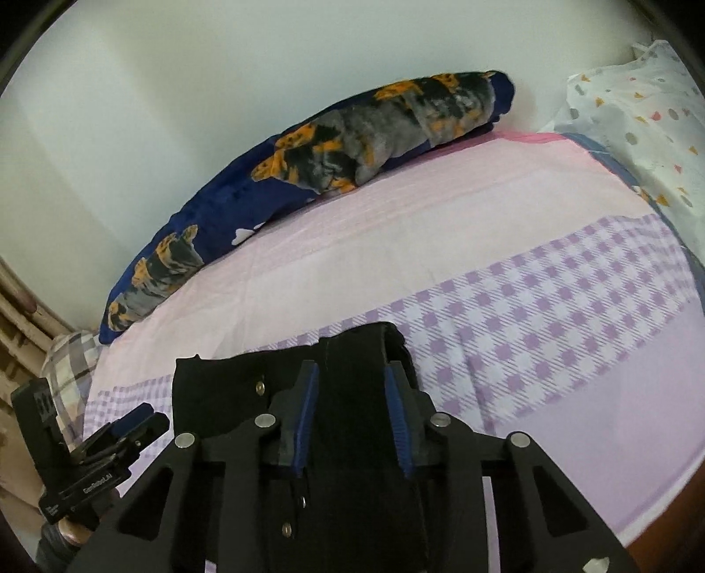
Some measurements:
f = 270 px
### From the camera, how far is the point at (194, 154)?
43.3 cm

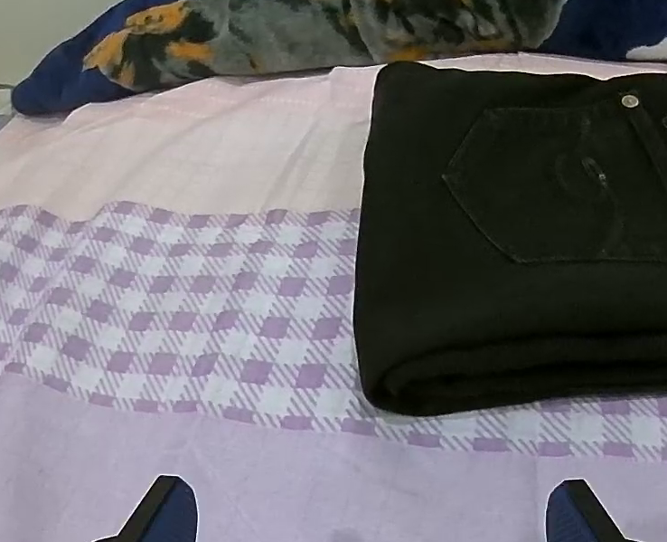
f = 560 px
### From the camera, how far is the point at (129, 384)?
26.4 cm

